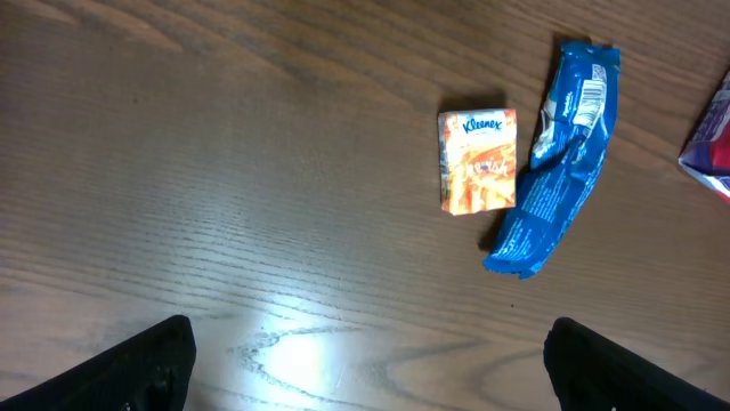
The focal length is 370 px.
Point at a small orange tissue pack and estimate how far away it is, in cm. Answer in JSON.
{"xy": [477, 133], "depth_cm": 26.1}
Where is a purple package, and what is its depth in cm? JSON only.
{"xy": [705, 154], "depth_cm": 32.0}
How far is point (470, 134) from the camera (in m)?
0.26
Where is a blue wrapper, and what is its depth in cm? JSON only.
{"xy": [582, 103], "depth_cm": 27.2}
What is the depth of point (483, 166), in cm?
26.8
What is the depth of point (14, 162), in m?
0.23
